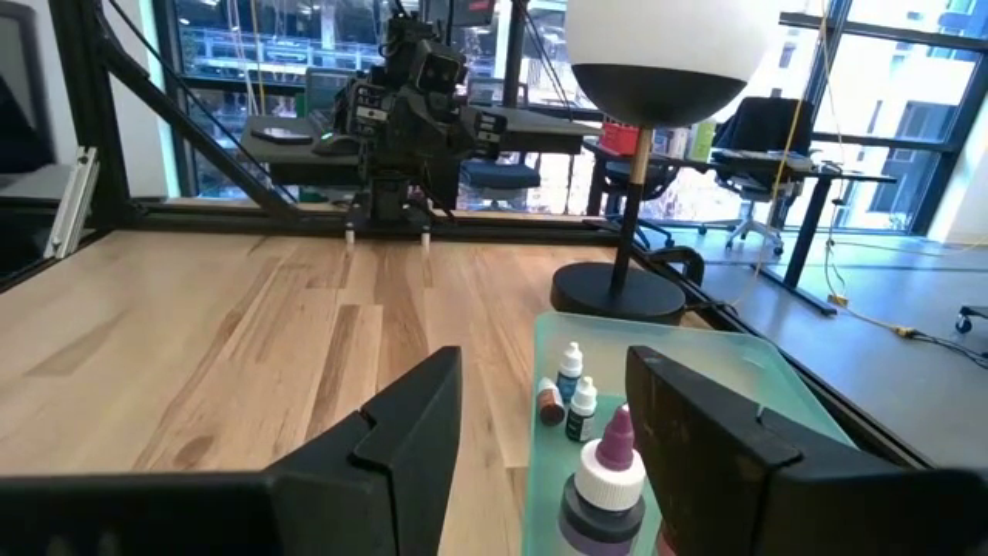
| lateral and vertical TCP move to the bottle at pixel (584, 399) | 0.046 m right, 0.146 m down |
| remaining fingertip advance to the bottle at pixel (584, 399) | 0.204 m |
